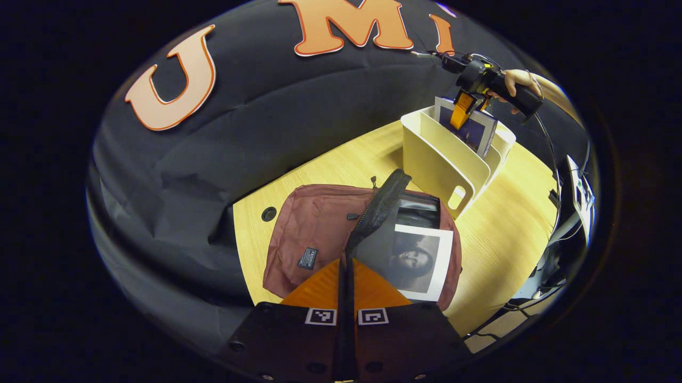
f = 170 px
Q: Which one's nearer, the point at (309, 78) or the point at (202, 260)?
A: point at (309, 78)
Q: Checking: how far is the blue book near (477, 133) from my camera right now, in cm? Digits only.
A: 25.8
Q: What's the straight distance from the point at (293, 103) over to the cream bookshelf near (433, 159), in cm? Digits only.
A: 37.3
